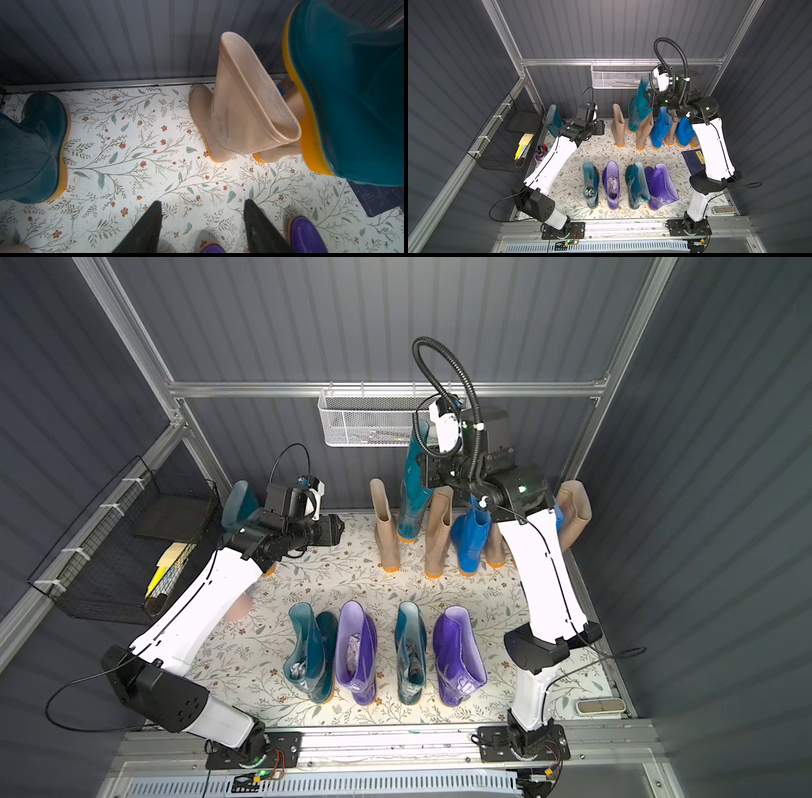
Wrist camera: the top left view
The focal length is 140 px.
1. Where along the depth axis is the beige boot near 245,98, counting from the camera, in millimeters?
187 mm.
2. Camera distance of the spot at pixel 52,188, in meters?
0.283 m.
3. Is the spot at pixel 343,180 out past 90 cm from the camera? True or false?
False.
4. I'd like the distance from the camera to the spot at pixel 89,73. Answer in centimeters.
43.0 cm.
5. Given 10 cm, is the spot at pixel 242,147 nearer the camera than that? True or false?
False.
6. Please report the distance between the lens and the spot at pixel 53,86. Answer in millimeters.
419 mm.
